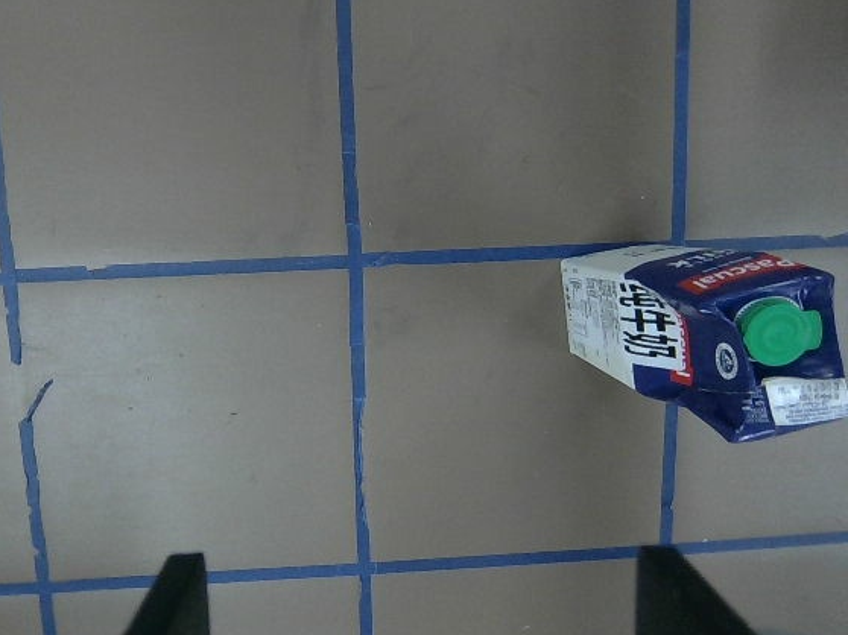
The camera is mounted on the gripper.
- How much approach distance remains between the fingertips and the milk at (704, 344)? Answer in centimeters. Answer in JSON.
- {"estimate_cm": 20.0}
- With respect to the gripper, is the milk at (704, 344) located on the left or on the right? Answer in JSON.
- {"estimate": "right"}
